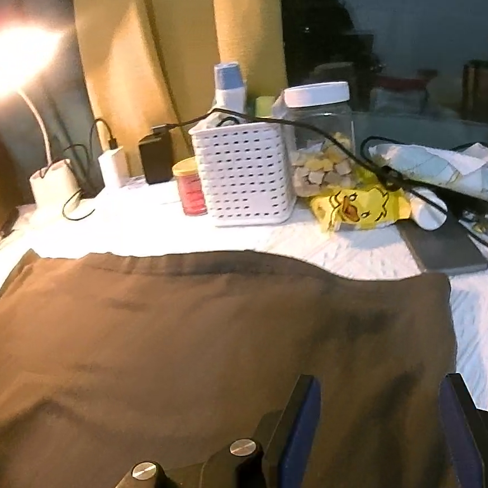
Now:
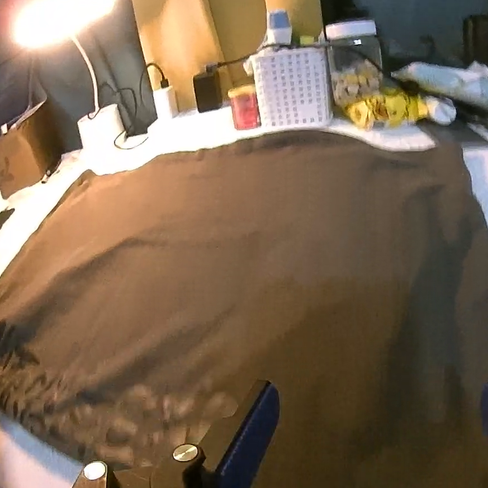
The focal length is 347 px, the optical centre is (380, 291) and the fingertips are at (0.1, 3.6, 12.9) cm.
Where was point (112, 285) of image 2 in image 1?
[36, 465]
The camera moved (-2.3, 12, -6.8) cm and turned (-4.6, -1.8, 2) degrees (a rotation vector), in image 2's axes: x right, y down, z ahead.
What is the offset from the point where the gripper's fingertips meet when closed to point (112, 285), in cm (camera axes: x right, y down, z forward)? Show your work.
Match in image 1: (36, 465)
Lens distortion: too large to triangulate
Depth by eye ≈ 20.8 cm
Right of the camera ≈ -20.7 cm
Down from the camera ≈ -0.4 cm
From the fingertips = (right, down, depth) - fingertips = (-20.7, -0.4, 20.8) - (0.1, 3.6, 12.9) = (-20.8, -4.0, 7.9) cm
Between the fingers? no
